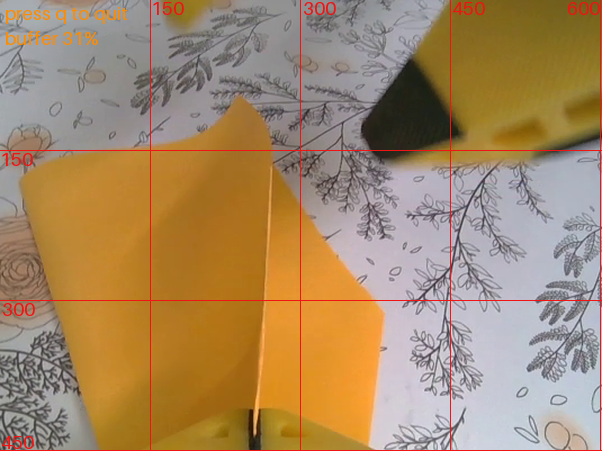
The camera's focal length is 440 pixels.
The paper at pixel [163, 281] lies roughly 63 mm from the fingertips.
